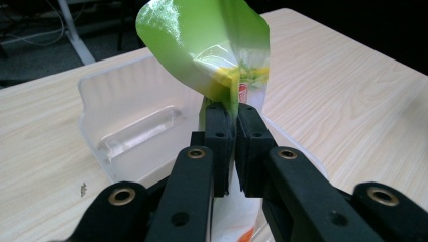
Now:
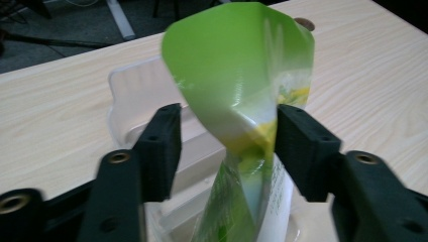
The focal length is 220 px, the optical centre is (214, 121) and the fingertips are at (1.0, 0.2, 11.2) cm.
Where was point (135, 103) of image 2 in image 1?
[106, 111]
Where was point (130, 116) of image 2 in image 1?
[101, 125]
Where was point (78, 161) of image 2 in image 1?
[48, 175]
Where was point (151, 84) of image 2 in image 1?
[120, 91]
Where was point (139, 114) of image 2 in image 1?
[110, 124]
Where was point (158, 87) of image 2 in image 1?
[127, 95]
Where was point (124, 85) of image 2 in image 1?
[94, 91]
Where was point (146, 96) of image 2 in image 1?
[116, 104]
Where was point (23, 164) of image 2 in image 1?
out of view
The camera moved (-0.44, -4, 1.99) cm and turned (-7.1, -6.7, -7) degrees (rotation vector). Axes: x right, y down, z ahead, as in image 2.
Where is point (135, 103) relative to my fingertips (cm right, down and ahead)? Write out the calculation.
Match in image 1: (106, 111)
Lens distortion: small
With the camera's turn undone = (106, 111) rotated by (7.1, 6.7, 7) degrees = (138, 73)
Shift in y = 73 − 103 = -30 px
Pixels from centre = 73 − 121 = -48 px
Depth = (focal length × move down − pixels from centre × move ahead) ÷ shift = (220 × (-4) − (-48) × 1.99) ÷ (-30) = (-880 − (-95.52)) ÷ (-30) = -784.48 ÷ (-30) = 26.1 cm
Right of the camera = (x − centre x) × depth ÷ focal length = (135 − 214) × 26.1 ÷ 220 = -9.4 cm
Down from the camera = (y − centre y) × depth ÷ focal length = (103 − 121) × 26.1 ÷ 220 = -2.1 cm
Offset = (right, down, depth) − fingertips = (-9.4, -2.1, 26.1) − (1.0, 0.2, 11.2) = (-10.4, -2.3, 14.9) cm
If I closed now, would that point be between the fingertips? no
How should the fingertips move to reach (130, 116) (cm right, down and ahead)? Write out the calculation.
Match in image 1: (101, 125)
Lens distortion: small
With the camera's turn undone = (101, 125) rotated by (7.1, 6.7, 7) degrees = (133, 86)
Shift in y = 86 − 116 = -30 px
Pixels from centre = 86 − 121 = -35 px
Depth = (focal length × move down − pixels from centre × move ahead) ÷ shift = (220 × (-4) − (-35) × 1.99) ÷ (-30) = (-880 − (-69.65)) ÷ (-30) = -810.35 ÷ (-30) = 27.0 cm
Right of the camera = (x − centre x) × depth ÷ focal length = (130 − 214) × 27.0 ÷ 220 = -10.3 cm
Down from the camera = (y − centre y) × depth ÷ focal length = (116 − 121) × 27.0 ÷ 220 = -0.6 cm
Offset = (right, down, depth) − fingertips = (-10.3, -0.6, 27.0) − (1.0, 0.2, 11.2) = (-11.3, -0.8, 15.8) cm
If I closed now, would that point be between the fingertips? no
